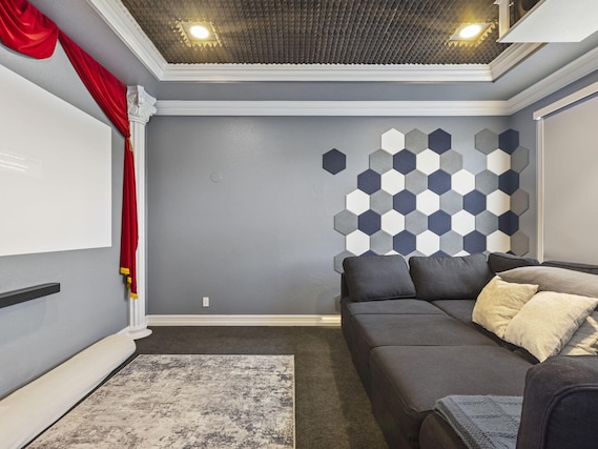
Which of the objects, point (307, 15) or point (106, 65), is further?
point (106, 65)

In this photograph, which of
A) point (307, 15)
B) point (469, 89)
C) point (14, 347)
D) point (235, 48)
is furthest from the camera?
point (469, 89)

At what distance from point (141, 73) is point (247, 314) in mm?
2692

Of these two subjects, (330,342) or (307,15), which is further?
(330,342)

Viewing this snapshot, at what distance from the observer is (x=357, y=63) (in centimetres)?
310

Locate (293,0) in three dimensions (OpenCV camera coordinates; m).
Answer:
(-0.04, -1.53, 2.25)

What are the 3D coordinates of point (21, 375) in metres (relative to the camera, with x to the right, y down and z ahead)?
(-1.74, 0.95, 2.01)

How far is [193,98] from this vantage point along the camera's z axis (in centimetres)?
363

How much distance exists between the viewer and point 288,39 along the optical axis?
2.69 meters

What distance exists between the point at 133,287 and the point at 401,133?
11.1 ft

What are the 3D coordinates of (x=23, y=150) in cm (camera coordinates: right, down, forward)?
(-172, -46, 201)

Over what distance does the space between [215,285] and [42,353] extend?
69.4 inches

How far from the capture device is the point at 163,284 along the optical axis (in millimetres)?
3734

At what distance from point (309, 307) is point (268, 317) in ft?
1.58

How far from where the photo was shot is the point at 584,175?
9.24 feet

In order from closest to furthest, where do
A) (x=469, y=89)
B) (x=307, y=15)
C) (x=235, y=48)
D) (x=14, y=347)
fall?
(x=14, y=347) → (x=307, y=15) → (x=235, y=48) → (x=469, y=89)

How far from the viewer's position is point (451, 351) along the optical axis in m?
1.76

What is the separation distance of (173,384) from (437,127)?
3711 millimetres

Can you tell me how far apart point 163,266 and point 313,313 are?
1811 mm

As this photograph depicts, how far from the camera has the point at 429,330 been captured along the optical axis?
6.96ft

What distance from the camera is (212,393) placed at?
2195 millimetres

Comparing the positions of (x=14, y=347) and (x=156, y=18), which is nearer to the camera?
(x=14, y=347)

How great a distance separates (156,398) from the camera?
2139mm
